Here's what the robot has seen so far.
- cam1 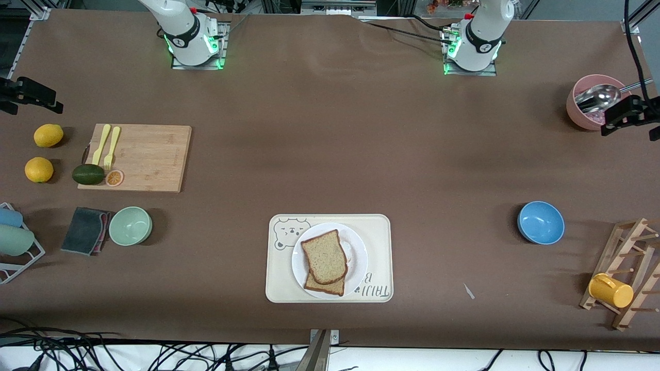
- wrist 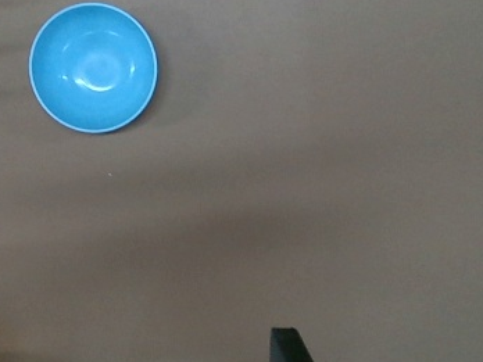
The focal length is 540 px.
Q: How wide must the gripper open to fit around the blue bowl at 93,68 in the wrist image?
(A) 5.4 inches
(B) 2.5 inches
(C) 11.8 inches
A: A
